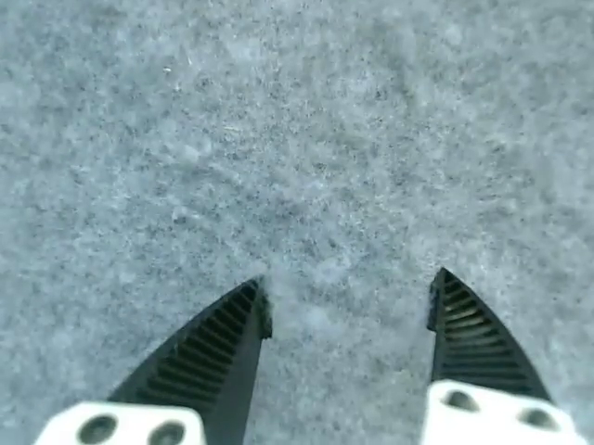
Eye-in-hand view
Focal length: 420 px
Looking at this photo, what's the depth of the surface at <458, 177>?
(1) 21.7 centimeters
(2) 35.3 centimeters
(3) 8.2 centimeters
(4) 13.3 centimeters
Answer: 4
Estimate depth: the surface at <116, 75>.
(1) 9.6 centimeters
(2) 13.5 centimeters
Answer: 2
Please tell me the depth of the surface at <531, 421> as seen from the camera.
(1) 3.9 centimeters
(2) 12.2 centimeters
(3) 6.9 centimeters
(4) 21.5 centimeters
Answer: 3
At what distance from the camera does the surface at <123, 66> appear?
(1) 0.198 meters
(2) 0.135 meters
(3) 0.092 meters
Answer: 2
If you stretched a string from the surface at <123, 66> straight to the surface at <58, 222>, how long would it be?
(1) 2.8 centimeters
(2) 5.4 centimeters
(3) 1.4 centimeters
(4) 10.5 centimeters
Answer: 2
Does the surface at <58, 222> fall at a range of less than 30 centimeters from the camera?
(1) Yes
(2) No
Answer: 1
